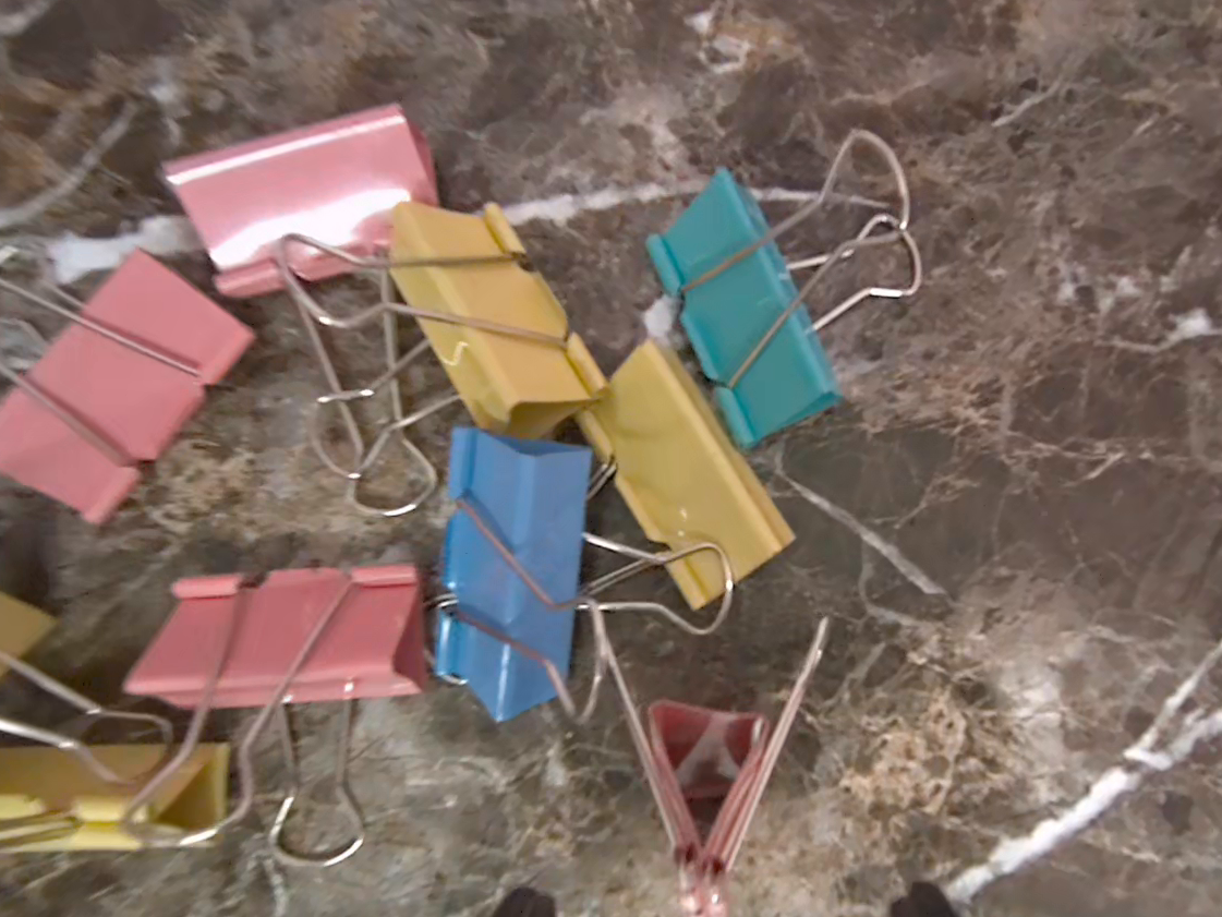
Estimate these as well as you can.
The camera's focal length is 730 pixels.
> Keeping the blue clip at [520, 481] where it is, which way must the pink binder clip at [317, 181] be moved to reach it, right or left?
right
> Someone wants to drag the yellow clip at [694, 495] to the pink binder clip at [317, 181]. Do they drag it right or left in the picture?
left
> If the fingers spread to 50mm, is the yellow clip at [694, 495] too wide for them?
No
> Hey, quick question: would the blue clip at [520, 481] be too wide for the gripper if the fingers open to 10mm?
Yes
